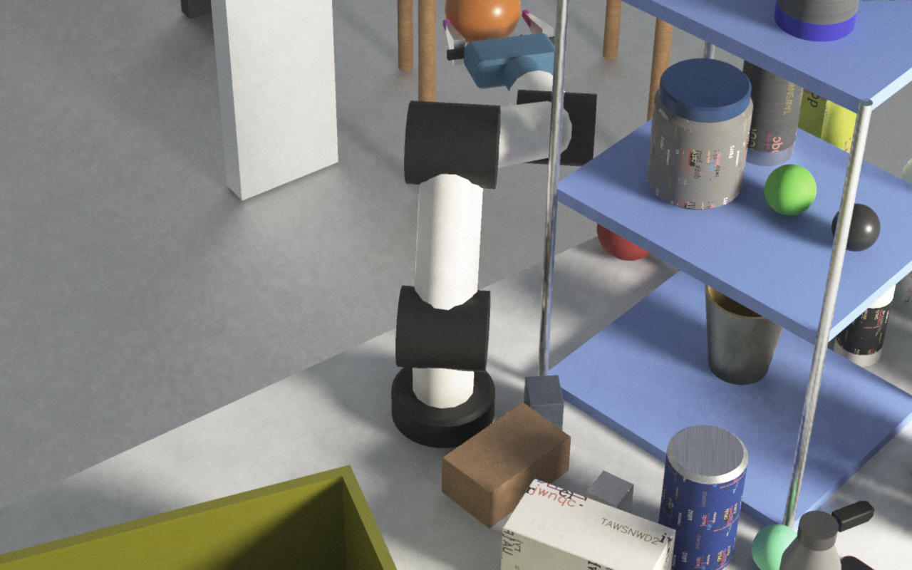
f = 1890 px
The can @ [703, 496] is how far from the camera? 1.53m.
Judging from the image, how far is the jar @ [700, 134] from the can @ [703, 496]? 0.29m.
How far does the ball @ [790, 189] lie from the point of view of this shot? 1.56m.
Calculate the distance from the ball @ [790, 189] to the block @ [545, 397]. 0.30m.
What's the z-distance of the jar @ [700, 134] from the camera? 1.54m.
what depth is the block @ [545, 397] at 1.71m.
What's nearer the camera in this picture, the spot at [643, 142] or the spot at [380, 142]? The spot at [643, 142].
